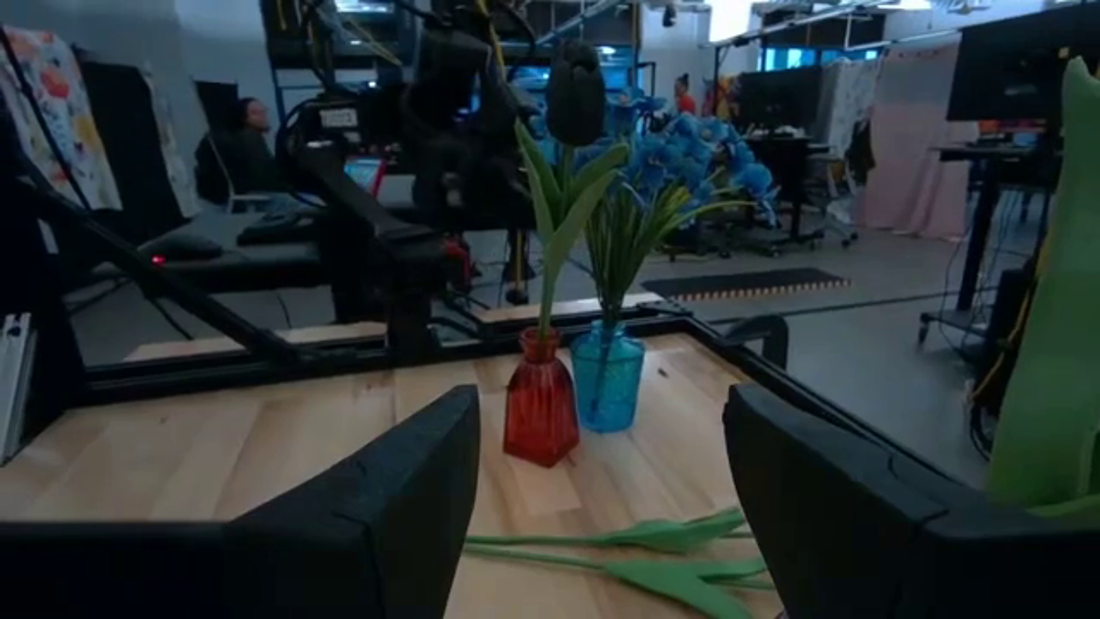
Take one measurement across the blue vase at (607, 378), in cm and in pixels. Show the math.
True span: about 9.3 cm
Edge pixels: (607, 332), (607, 432)
Span in pixels = 432 - 332 = 100 px
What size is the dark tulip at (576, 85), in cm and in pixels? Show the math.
True span: about 5.6 cm
Edge pixels: (576, 42), (576, 145)
Span in pixels = 145 - 42 = 103 px
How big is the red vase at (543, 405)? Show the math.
True span: about 11.1 cm
Edge pixels: (539, 462), (549, 332)
Span in pixels = sqrt((549 - 539)^2 + (462 - 332)^2) = 130 px
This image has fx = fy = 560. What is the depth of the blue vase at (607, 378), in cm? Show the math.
Distance = focal length * true span / span in pixels = 560 * 9.3 / 100 = 52.1 cm
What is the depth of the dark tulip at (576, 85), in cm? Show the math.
Distance = focal length * true span / span in pixels = 560 * 5.6 / 103 = 30.4 cm
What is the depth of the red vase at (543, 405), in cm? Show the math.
Distance = focal length * true span / span in pixels = 560 * 11.1 / 130 = 47.8 cm
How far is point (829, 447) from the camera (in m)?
0.077
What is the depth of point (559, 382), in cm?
47.4
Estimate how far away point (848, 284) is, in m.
3.656
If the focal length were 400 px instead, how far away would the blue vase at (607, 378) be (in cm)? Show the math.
Distance = focal length * true span / span in pixels = 400 * 9.3 / 100 = 37.2 cm
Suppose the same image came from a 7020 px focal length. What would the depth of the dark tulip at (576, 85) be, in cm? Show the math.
Distance = focal length * true span / span in pixels = 7020 * 5.6 / 103 = 381.7 cm
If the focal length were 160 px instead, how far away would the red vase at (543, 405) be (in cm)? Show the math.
Distance = focal length * true span / span in pixels = 160 * 11.1 / 130 = 13.7 cm
